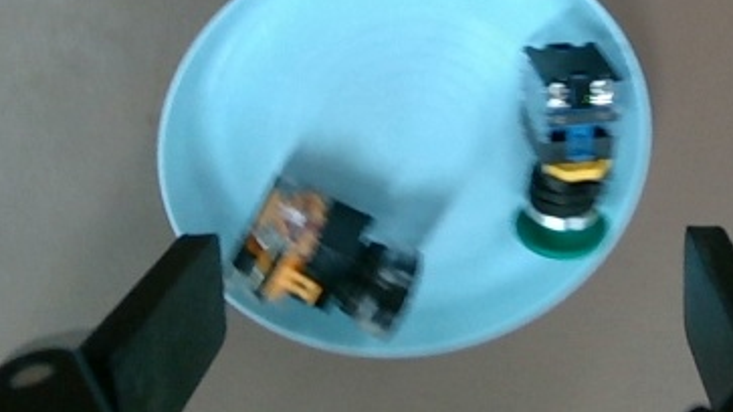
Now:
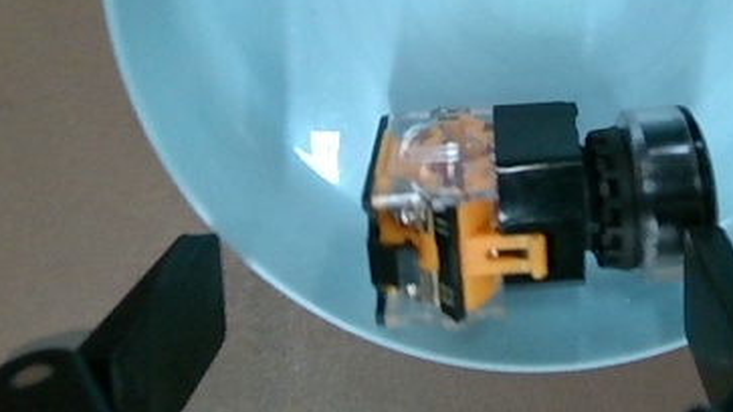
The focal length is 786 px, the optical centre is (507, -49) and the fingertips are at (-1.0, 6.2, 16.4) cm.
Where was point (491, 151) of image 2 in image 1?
[319, 230]
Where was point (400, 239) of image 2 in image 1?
[254, 252]
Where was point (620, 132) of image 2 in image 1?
[383, 250]
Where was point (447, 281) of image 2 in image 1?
[265, 282]
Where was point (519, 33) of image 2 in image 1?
[365, 164]
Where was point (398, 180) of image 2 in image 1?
[268, 223]
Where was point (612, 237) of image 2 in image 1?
[353, 302]
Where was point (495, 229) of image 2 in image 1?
[305, 274]
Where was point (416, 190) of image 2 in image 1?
[274, 235]
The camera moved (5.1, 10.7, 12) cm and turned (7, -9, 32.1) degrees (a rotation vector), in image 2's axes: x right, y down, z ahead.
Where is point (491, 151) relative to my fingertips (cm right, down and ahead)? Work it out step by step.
In image 1: (319, 230)
Lens distortion: small
Without the rotation = (319, 230) rotated by (-7, 9, -32.1) degrees = (644, 363)
Shift in y = 363 − 151 = 212 px
Pixels from centre = 363 − (-49) = 412 px
Depth = (focal length × move down − pixels from centre × move ahead) ÷ shift = (786 × 10.7 − 412 × 12) ÷ 212 = (8410.2 − 4944) ÷ 212 = 3466.2 ÷ 212 = 16.3 cm
Right of the camera = (x − centre x) × depth ÷ focal length = (491 − 507) × 16.3 ÷ 786 = -0.3 cm
Down from the camera = (y − centre y) × depth ÷ focal length = (151 − (-49)) × 16.3 ÷ 786 = 4.1 cm
Offset = (right, down, depth) − fingertips = (-0.3, 4.1, 16.3) − (-1.0, 6.2, 16.4) = (0.7, -2.1, -0.1) cm
Between the fingers? no
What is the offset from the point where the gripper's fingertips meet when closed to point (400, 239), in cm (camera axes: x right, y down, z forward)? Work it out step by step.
In image 1: (254, 252)
Lens distortion: small
Without the rotation = (254, 252) rotated by (-7, 9, -32.1) degrees = (598, 417)
Shift in x = 598 − 400 = 198 px
Pixels from centre = 598 − 507 = 91 px
Depth = (focal length × move right − pixels from centre × move ahead) ÷ shift = (786 × 5.1 − 91 × 12) ÷ 198 = (4008.6 − 1092) ÷ 198 = 2916.6 ÷ 198 = 14.7 cm
Right of the camera = (x − centre x) × depth ÷ focal length = (400 − 507) × 14.7 ÷ 786 = -2.0 cm
Down from the camera = (y − centre y) × depth ÷ focal length = (239 − (-49)) × 14.7 ÷ 786 = 5.4 cm
Offset = (right, down, depth) − fingertips = (-2.0, 5.4, 14.7) − (-1.0, 6.2, 16.4) = (-1.0, -0.8, -1.7) cm
Between the fingers? yes
